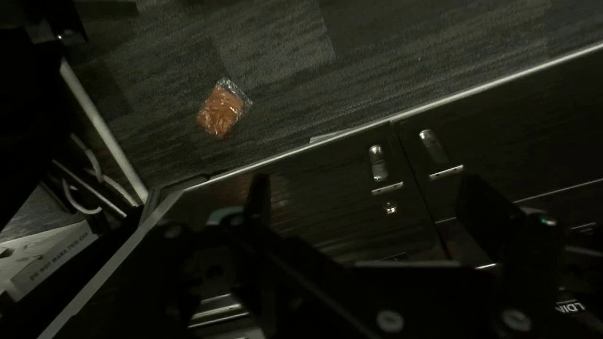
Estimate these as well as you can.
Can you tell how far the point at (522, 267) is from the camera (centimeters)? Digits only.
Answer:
8.6
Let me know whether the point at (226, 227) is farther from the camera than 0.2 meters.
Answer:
No
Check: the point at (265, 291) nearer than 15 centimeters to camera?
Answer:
Yes
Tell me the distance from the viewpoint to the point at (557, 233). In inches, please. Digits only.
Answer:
4.3
